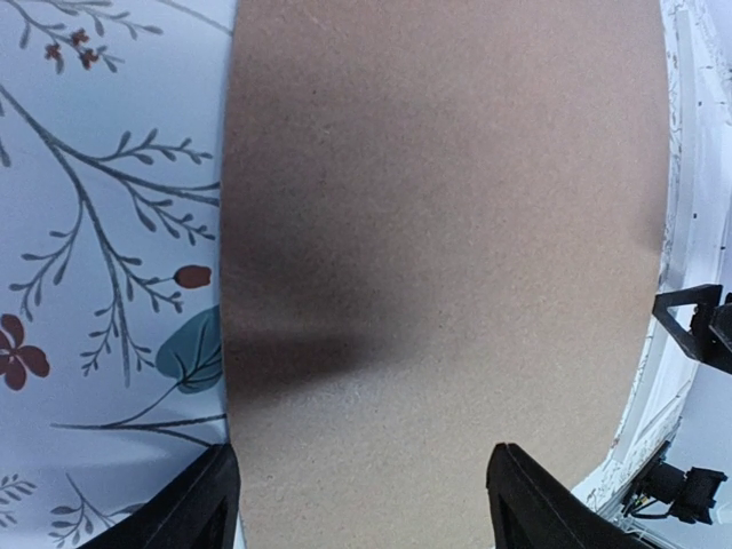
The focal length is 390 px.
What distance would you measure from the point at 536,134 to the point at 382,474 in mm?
138

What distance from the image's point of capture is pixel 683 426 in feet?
1.92

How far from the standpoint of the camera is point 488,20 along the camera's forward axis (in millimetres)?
111

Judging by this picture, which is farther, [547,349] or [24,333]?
[547,349]

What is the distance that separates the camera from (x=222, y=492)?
0.266 ft

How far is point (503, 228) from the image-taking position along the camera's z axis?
131mm

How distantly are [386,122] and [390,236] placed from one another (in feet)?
0.10

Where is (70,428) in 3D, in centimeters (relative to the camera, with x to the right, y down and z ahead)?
(-7.1, 3.9, 7.1)

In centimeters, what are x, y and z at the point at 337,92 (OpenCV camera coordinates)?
(-0.6, -4.4, 9.1)

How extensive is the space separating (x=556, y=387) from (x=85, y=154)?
0.700 feet

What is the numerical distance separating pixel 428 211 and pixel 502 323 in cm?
5.8

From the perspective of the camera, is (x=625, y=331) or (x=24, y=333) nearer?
(x=24, y=333)

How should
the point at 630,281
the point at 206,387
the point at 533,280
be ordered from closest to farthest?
the point at 206,387 → the point at 533,280 → the point at 630,281

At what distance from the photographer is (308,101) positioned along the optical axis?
0.09 m

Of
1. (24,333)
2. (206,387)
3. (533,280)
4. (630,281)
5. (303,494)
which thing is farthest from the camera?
(630,281)

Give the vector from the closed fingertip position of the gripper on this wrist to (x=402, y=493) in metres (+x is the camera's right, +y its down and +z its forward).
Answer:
(0.015, 0.035, 0.040)

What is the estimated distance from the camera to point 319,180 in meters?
0.09

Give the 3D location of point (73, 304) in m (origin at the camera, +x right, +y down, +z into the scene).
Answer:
(-0.063, 0.008, 0.069)

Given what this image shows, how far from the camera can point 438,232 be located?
0.12m

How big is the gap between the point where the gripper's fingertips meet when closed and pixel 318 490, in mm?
31

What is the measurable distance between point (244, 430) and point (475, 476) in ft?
0.38

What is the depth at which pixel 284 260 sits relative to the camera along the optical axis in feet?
0.30

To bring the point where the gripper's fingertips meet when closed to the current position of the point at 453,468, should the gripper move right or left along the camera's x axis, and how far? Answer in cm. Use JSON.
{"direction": "right", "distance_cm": 3.8}

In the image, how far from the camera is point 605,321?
19.8cm

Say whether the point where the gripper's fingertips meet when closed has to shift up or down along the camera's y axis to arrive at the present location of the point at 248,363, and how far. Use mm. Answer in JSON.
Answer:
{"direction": "up", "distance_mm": 28}

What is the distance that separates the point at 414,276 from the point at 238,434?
0.07 meters

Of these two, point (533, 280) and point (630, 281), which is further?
point (630, 281)
